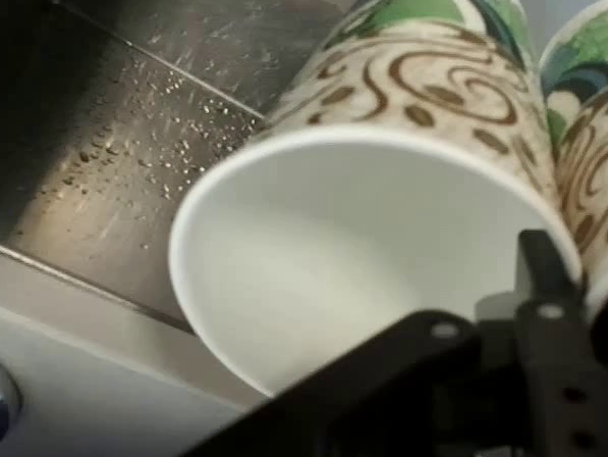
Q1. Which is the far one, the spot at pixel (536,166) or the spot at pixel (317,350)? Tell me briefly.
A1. The farther one is the spot at pixel (317,350).

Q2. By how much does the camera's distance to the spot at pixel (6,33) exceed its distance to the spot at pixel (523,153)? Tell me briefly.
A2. 0.201 metres.

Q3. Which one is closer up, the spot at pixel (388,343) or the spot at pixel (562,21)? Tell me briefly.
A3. The spot at pixel (388,343), by the look of it.

